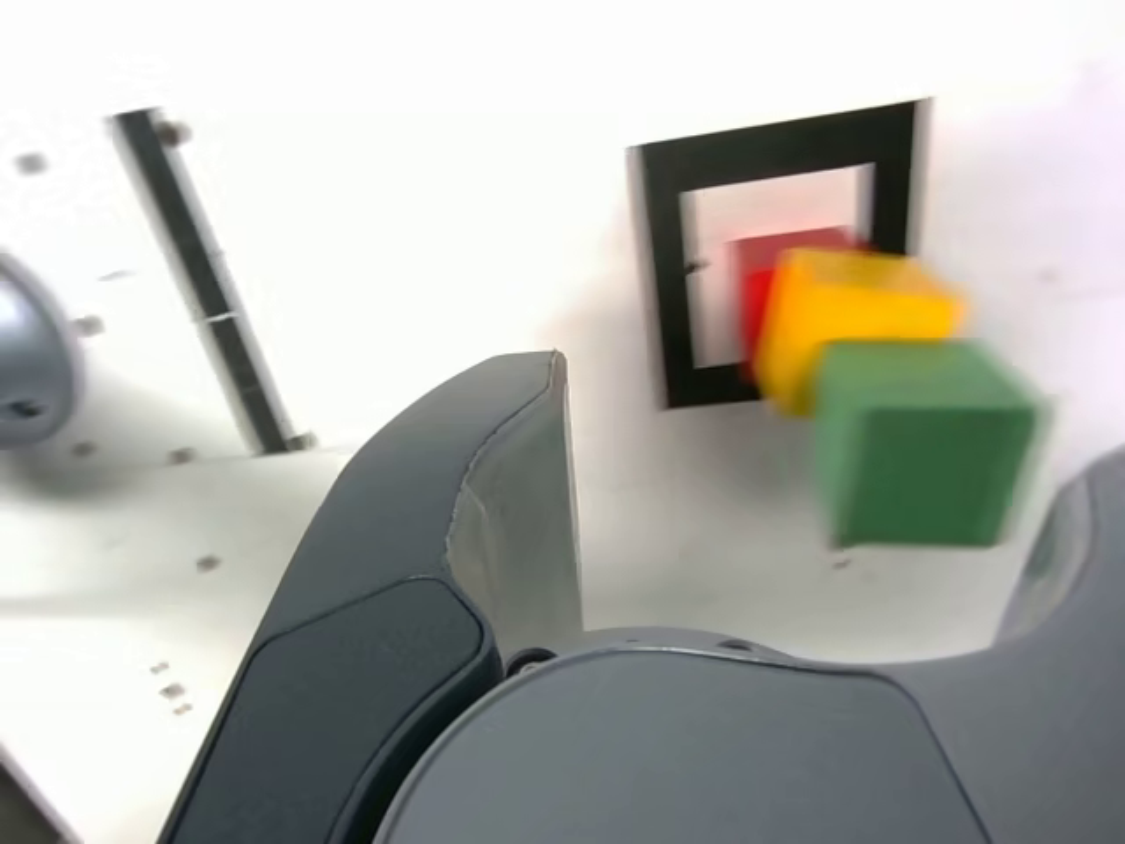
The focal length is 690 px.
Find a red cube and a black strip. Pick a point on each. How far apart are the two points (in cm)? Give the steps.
Red cube: pixel (767, 282), depth ≈ 22.1 cm
Black strip: pixel (203, 282), depth ≈ 28.3 cm
Offset across the image ≈ 21.5 cm
Depth offset = 28.3 - 22.1 = 6.2 cm
Straight-line distance = √(offset across the image² + depth offset²) = √(21.5² + 6.2²) = 22.4 cm
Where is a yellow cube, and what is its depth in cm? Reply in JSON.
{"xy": [856, 315], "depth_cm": 18.4}
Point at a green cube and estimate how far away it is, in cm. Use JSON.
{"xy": [916, 438], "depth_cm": 15.5}
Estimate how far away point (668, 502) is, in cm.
31.4
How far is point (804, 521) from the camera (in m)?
0.31
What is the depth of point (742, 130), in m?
0.24
